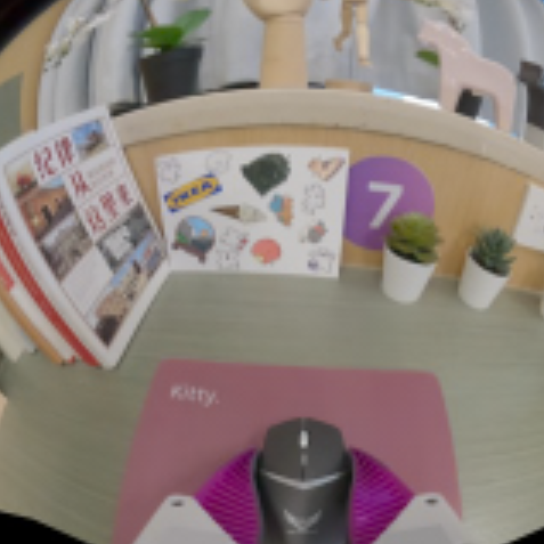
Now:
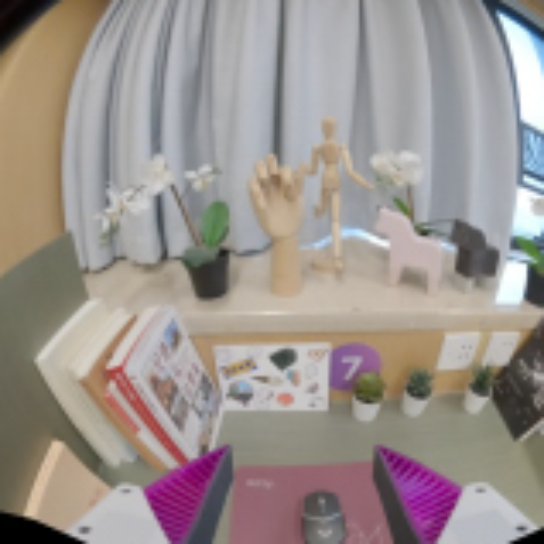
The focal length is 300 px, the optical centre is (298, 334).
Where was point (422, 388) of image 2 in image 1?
[497, 259]
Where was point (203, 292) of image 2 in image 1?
[157, 96]
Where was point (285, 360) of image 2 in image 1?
[270, 177]
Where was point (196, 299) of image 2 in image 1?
[147, 108]
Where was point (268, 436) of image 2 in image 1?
[229, 310]
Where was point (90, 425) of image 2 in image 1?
out of view
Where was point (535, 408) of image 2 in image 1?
out of view
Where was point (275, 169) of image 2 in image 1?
out of view
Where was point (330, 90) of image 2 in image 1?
out of view
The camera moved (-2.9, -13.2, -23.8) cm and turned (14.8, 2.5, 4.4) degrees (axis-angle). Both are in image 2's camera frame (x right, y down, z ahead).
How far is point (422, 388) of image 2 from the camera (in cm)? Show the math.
In image 1: (497, 259)
Lens distortion: too large to triangulate
Depth: about 54.1 cm
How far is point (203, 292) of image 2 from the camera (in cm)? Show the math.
In image 1: (157, 96)
Lens distortion: too large to triangulate
Depth: about 53.3 cm
